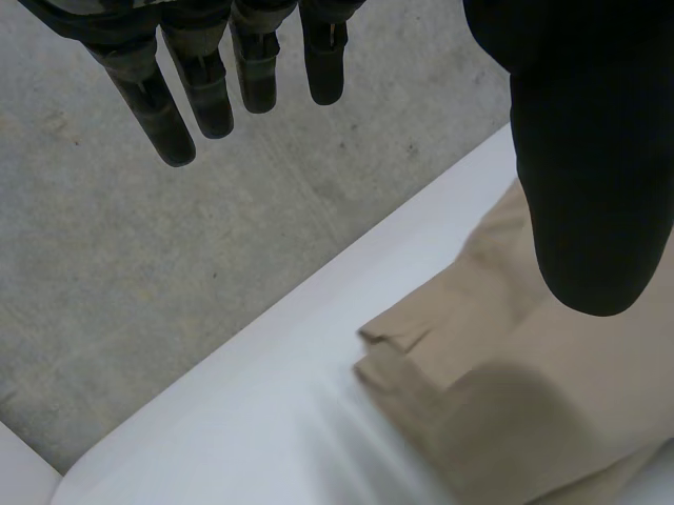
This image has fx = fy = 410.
Does the spot at <304, 302> or the spot at <439, 25> sit farther from the camera? Answer: Probably the spot at <439, 25>.
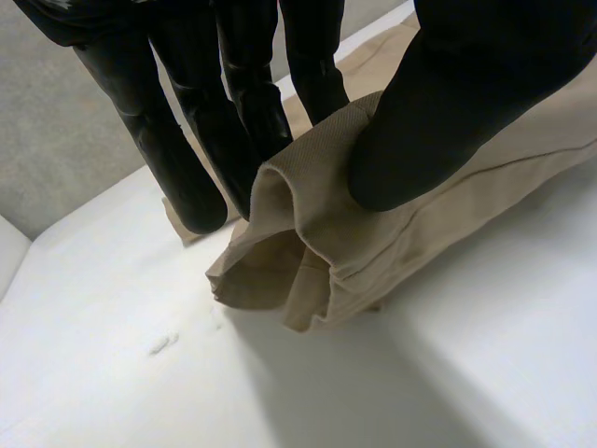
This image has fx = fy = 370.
Does the spot at <140, 310> or the spot at <128, 134> sit farther from the camera? Answer: Probably the spot at <128, 134>.
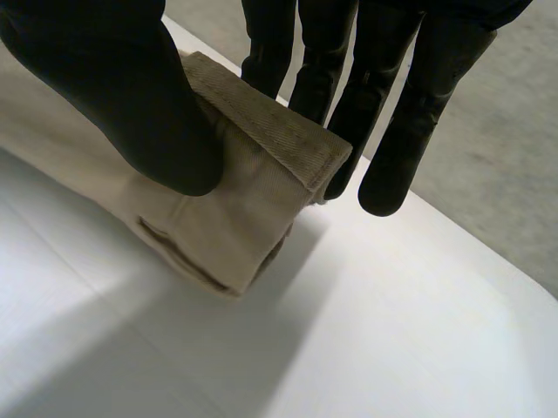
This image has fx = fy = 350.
Does the spot at <546, 90> or the spot at <335, 244> sit farther from the camera? Answer: Probably the spot at <546, 90>.
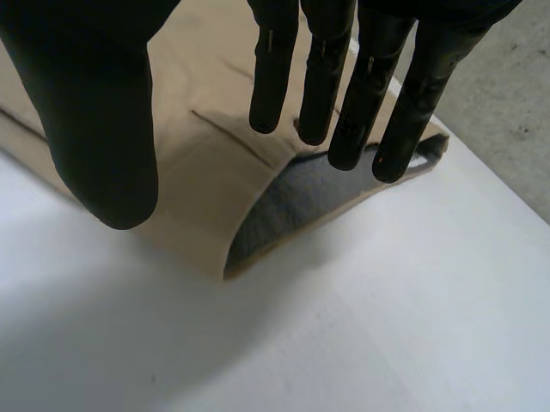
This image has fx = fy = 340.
Does the spot at <120, 356> or the spot at <332, 312> sit farther from the camera? Answer: Probably the spot at <332, 312>.
